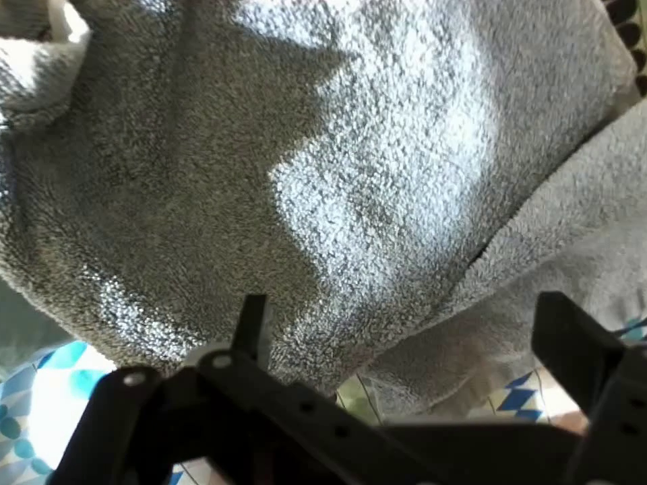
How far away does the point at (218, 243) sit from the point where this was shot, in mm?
It's 250 millimeters away.
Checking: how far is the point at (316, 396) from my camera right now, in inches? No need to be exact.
That's 4 inches.
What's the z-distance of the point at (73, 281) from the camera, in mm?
Its depth is about 204 millimeters.
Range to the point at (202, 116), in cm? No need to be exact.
Roughly 24 centimeters.
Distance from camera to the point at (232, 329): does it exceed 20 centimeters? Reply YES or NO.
YES.
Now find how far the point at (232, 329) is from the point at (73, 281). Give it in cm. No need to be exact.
Estimated: 8 centimeters.
